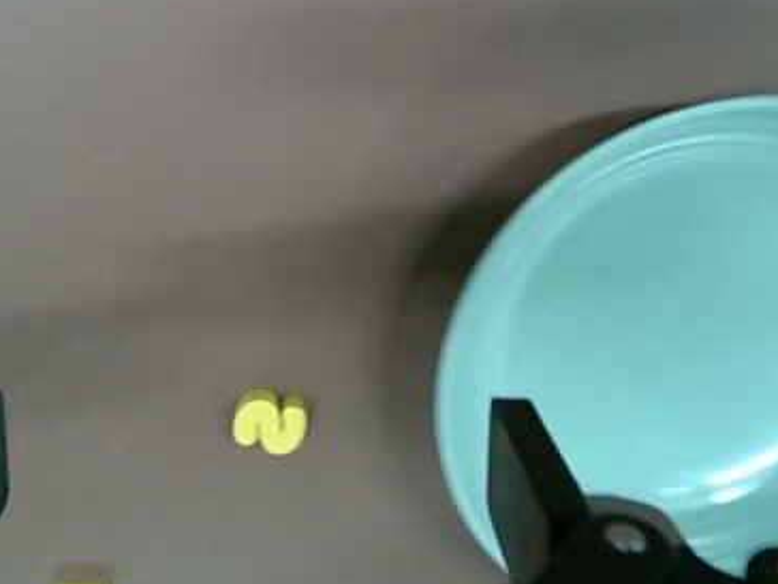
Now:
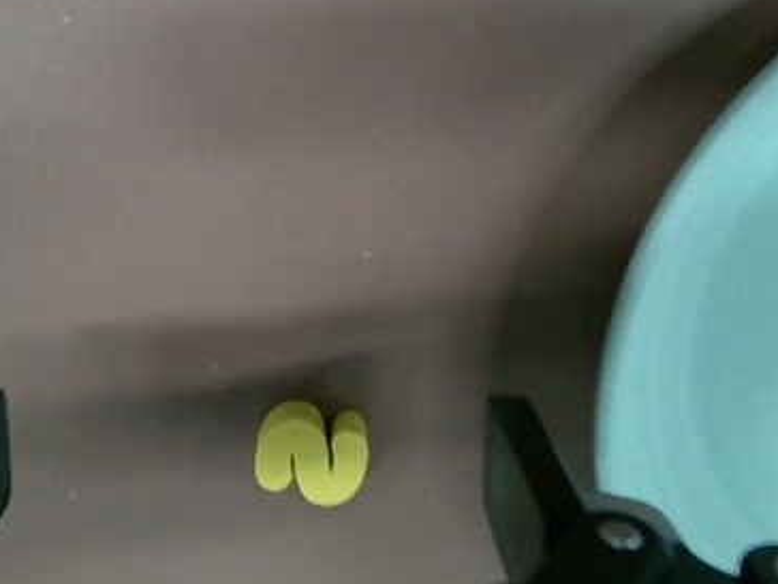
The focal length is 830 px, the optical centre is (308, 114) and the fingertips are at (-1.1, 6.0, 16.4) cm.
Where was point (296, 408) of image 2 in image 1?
[261, 394]
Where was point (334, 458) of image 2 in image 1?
[285, 424]
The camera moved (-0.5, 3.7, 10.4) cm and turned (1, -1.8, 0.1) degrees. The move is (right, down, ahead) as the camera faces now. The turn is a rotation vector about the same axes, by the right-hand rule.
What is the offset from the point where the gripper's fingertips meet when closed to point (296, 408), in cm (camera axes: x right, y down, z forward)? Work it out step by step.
Same point in image 1: (261, 394)
Lens distortion: small
Corrected for the turn = (261, 394) rotated by (-1, 1.8, -0.1) degrees = (287, 410)
Parallax in x = 287 - 296 = -9 px, too small to triangulate
Depth ≈ 18.5 cm
Right of the camera = (x - centre x) · depth / focal length = (296 - 308) · 18.5 / 830 = -0.3 cm
Down from the camera = (y - centre y) · depth / focal length = (408 - 114) · 18.5 / 830 = 6.6 cm
From the fingertips = (right, down, depth) - fingertips = (-0.3, 6.6, 18.5) - (-1.1, 6.0, 16.4) = (0.8, 0.6, 2.1) cm
Would the fingertips close on that exact spot? no
